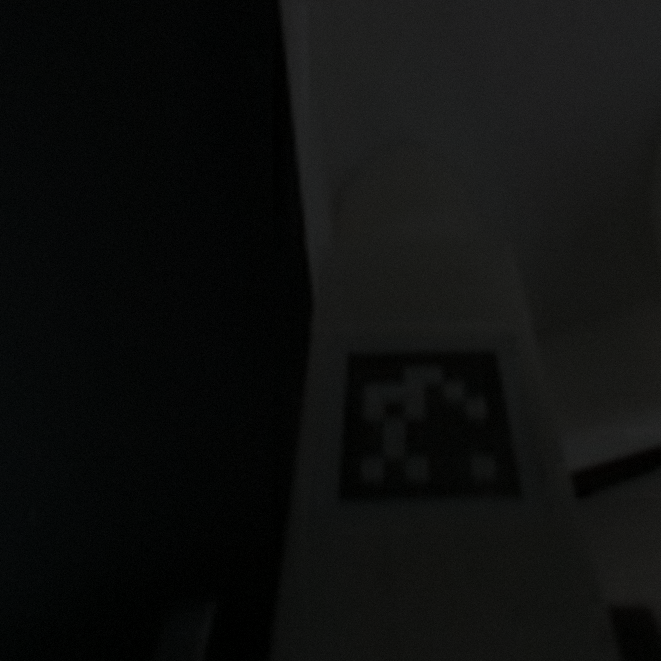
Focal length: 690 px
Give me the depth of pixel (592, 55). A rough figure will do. Approximately 5 inches.
